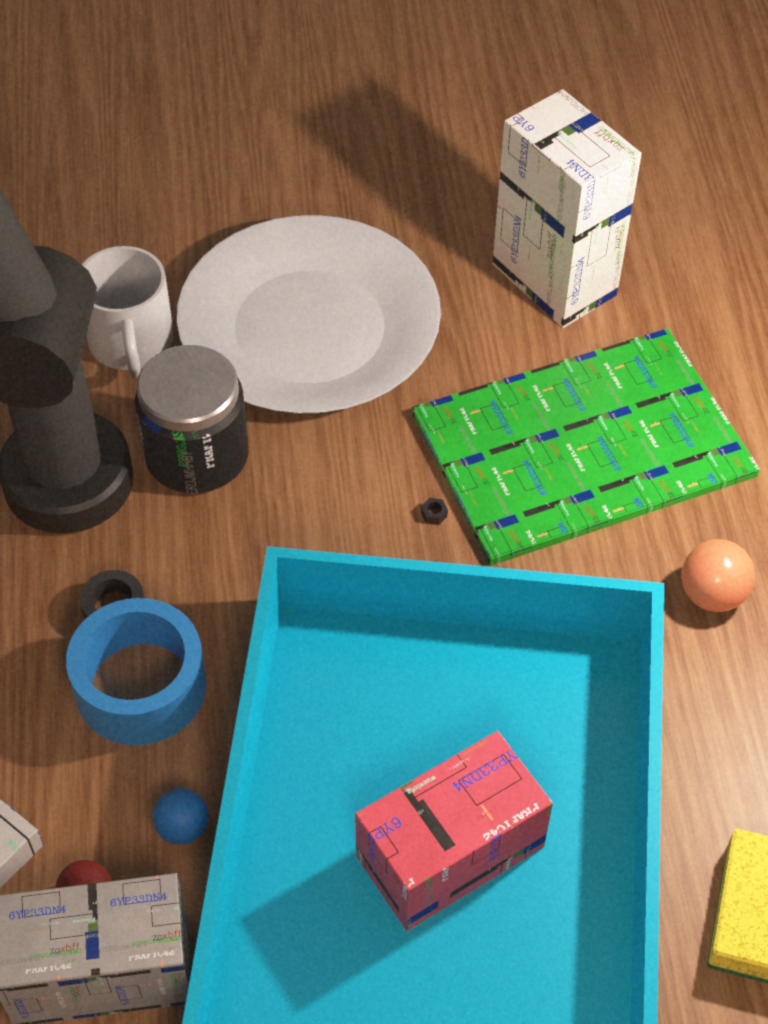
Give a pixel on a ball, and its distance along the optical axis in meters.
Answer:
(180,816), 1.199 meters

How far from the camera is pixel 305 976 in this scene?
1.17 metres

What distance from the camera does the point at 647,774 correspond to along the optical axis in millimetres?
1186

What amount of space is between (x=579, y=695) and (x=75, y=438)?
1.439ft

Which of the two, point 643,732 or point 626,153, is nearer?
point 643,732

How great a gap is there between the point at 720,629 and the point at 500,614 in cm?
17.6

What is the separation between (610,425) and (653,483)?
6.8cm

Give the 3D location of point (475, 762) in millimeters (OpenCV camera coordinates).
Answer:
(64, 175, 1182)

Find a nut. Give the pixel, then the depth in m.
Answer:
(434,505), 1.396 m

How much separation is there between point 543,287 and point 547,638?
34.8 cm

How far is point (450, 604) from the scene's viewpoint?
131.1 cm

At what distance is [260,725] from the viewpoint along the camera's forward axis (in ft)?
4.18

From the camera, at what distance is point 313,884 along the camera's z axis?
120.8 cm

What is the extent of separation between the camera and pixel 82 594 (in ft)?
4.36

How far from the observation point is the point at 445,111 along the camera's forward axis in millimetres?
1678

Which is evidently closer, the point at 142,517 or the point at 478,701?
the point at 478,701

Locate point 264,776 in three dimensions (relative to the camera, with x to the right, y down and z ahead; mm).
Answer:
(-88, 196, 1256)

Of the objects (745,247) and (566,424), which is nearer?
(566,424)

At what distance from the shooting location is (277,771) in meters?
1.26
